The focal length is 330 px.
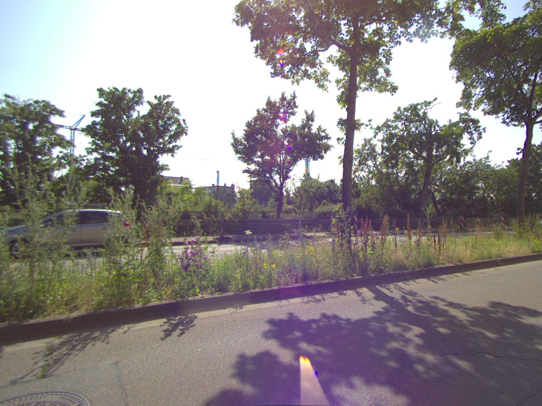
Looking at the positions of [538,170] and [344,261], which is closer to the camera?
[344,261]

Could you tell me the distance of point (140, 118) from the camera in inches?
722

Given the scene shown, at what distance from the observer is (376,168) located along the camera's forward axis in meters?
29.7

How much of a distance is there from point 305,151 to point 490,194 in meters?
30.1

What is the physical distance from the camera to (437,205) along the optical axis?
35766mm

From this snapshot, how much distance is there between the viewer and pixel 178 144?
23388 millimetres

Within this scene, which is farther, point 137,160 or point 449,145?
point 449,145

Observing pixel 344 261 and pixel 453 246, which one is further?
pixel 453 246

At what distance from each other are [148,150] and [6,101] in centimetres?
663

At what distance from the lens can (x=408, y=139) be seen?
24741mm

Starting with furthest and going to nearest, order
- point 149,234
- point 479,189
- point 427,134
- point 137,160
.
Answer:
1. point 479,189
2. point 427,134
3. point 137,160
4. point 149,234

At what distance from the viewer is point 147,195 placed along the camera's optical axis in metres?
20.5

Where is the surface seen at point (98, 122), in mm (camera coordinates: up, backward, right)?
(4039, -18053, -8911)

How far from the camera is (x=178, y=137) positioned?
74.5 ft

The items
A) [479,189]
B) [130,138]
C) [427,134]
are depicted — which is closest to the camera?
[130,138]

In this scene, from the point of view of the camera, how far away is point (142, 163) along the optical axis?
737 inches

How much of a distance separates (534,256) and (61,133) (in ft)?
72.9

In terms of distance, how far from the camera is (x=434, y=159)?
29.2 m

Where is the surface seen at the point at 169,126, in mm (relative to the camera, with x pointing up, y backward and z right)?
(4828, -22487, -6630)

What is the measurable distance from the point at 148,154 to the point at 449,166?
99.5ft

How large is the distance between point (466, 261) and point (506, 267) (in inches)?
35.4

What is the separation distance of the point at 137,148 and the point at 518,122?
18051mm

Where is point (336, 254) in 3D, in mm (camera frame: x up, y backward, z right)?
(-1049, -6996, 1389)
